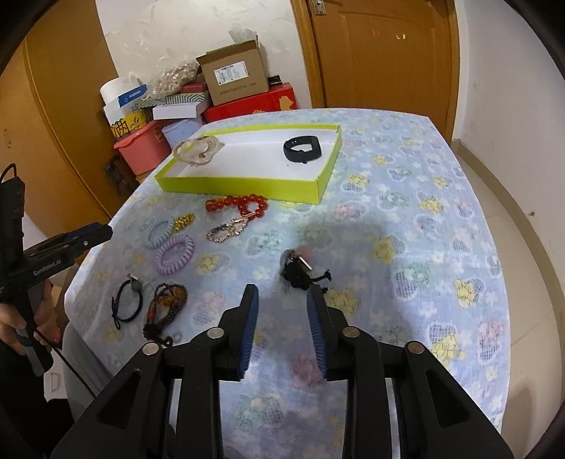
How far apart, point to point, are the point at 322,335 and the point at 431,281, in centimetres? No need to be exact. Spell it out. fourteen centimetres
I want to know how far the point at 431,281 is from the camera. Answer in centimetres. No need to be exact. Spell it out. fifteen centimetres
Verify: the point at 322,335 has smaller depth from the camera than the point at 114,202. yes
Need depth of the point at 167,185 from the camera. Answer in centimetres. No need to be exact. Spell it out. thirty-two centimetres
